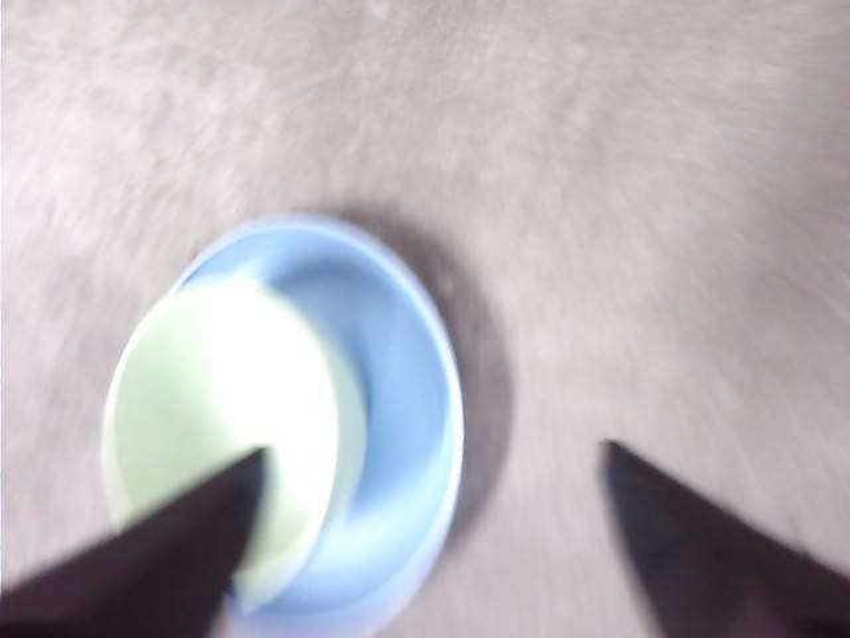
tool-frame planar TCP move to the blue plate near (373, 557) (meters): left: 0.028, then down: 0.124
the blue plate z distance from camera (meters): 0.267
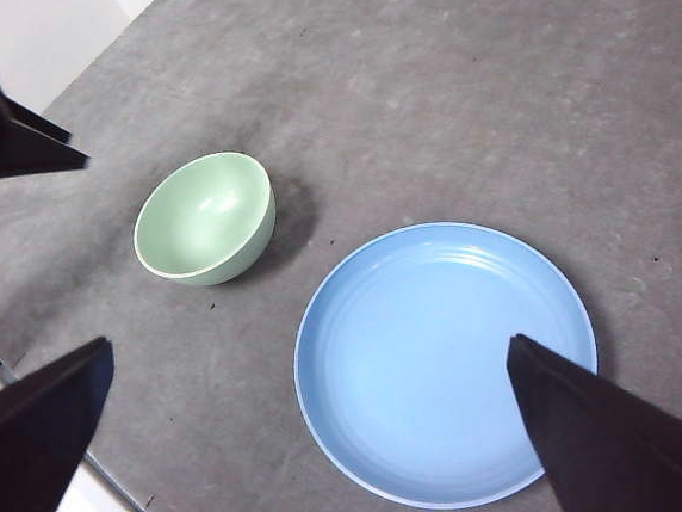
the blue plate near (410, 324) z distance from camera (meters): 0.398
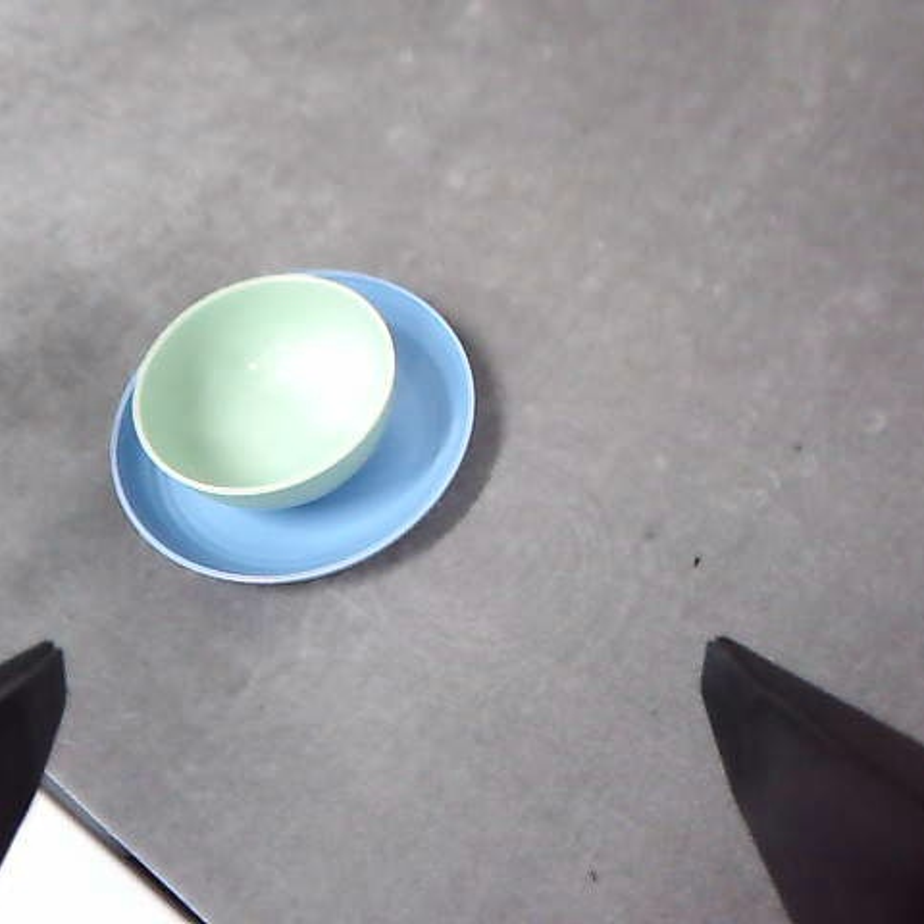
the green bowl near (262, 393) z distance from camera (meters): 0.485
